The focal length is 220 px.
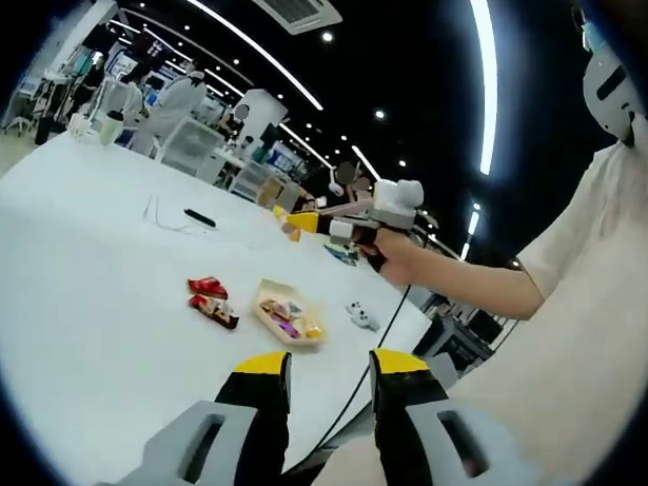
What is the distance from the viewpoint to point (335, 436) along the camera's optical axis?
0.849 feet

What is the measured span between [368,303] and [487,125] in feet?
6.241

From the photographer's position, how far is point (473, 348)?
2213 mm

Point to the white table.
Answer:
(79,273)

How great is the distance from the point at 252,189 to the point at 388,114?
2615mm

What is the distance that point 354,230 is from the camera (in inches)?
12.22

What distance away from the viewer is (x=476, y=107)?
1.809 meters

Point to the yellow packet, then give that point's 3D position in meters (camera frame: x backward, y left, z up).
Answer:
(290, 222), at (-0.331, 0.050, 0.030)

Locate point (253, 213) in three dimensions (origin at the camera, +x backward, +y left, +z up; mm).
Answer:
(-1113, 366, 153)

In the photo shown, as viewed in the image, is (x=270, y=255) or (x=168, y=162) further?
(x=168, y=162)

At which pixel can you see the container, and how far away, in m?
(287, 314), 0.476 m

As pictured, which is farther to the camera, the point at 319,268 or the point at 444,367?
the point at 319,268

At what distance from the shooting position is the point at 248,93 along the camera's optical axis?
465.4cm

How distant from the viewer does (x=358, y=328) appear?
70.1 centimetres

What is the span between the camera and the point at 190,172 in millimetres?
1610

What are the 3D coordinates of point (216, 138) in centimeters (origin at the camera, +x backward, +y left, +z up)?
(-155.3, 89.1, 86.5)

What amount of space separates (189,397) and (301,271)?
2.193 ft

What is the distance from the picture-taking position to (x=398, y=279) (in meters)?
0.328

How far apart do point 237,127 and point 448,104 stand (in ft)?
11.387

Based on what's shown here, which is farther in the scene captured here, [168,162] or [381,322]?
[168,162]
